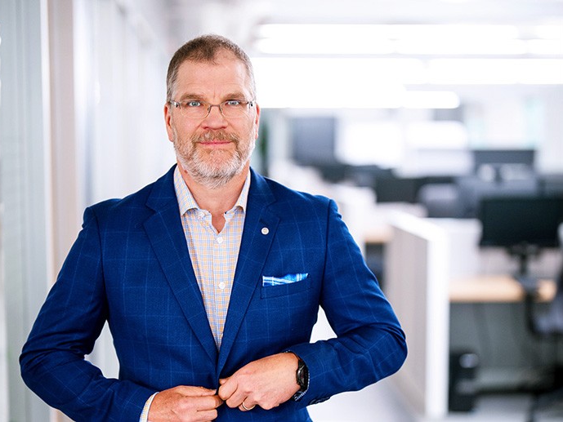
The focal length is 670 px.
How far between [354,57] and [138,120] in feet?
10.4

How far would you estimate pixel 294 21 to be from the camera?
21.9 feet

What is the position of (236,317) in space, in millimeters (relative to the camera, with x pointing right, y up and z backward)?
(-86, -204, -1285)

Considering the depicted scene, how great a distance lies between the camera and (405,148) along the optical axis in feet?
30.4

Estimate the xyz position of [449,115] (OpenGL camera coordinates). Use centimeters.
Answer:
(471, 267, -1873)

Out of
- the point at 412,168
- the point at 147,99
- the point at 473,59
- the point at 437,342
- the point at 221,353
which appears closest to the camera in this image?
the point at 221,353

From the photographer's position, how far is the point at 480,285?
157 inches

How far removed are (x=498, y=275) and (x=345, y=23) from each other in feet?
9.92

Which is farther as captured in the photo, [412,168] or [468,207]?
[412,168]

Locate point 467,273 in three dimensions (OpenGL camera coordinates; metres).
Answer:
(1.20, -0.41, -4.33)

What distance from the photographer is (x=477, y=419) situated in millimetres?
3817

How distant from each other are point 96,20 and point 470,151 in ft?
22.2

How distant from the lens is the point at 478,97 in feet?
40.8

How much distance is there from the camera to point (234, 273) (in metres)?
1.35

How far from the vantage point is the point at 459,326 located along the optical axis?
435 centimetres

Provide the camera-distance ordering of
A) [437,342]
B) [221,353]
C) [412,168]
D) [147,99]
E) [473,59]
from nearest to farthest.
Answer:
1. [221,353]
2. [437,342]
3. [147,99]
4. [473,59]
5. [412,168]

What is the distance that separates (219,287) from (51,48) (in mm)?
1093

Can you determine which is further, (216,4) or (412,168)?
(412,168)

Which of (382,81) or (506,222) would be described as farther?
(382,81)

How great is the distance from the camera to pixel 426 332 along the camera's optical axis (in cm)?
366

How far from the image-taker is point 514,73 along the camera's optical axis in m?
7.15

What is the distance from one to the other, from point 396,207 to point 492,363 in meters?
2.23

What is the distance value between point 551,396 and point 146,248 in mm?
3233
